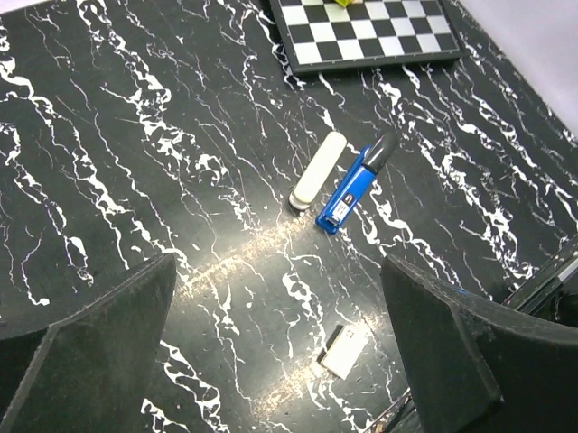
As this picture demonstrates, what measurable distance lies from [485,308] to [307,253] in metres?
0.37

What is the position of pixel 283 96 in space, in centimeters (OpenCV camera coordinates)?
(0.1, -18.0, 51.9)

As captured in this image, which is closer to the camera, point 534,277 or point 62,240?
point 62,240

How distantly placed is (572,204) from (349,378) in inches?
18.45

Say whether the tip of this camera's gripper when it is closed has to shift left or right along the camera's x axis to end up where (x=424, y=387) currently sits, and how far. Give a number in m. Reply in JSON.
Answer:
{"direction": "right", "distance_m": 0.044}

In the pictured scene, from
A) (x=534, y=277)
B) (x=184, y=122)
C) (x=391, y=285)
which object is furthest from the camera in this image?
(x=534, y=277)

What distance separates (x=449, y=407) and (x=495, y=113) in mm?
637

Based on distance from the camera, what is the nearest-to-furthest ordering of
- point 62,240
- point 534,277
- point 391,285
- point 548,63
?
point 391,285 → point 62,240 → point 534,277 → point 548,63

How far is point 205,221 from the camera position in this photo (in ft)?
1.46

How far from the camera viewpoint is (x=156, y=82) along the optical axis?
0.49 metres

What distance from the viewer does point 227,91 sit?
1.656 ft

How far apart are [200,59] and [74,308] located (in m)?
0.50

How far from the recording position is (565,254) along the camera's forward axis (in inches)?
21.13

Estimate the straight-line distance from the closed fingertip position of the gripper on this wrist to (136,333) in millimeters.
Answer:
61

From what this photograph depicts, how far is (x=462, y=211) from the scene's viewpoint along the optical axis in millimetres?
523

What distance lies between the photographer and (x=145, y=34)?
505 mm

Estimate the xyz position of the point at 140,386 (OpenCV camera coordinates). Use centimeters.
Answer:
(-4.7, 5.5, 11.5)

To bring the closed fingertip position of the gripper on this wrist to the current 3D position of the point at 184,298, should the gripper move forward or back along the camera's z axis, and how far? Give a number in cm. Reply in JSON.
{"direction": "forward", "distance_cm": 26.5}

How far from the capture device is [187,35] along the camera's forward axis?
519 mm

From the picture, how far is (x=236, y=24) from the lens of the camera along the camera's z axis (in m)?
0.54

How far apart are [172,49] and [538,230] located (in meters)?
0.61

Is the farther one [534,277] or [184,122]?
[534,277]

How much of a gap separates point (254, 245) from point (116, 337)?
34.9cm

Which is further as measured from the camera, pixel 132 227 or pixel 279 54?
pixel 279 54

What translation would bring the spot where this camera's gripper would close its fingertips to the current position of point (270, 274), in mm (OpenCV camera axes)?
(-13, 51, 292)

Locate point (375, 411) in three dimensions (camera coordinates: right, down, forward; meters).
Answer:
(0.111, 0.230, 0.419)

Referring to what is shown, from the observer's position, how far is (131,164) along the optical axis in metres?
0.45
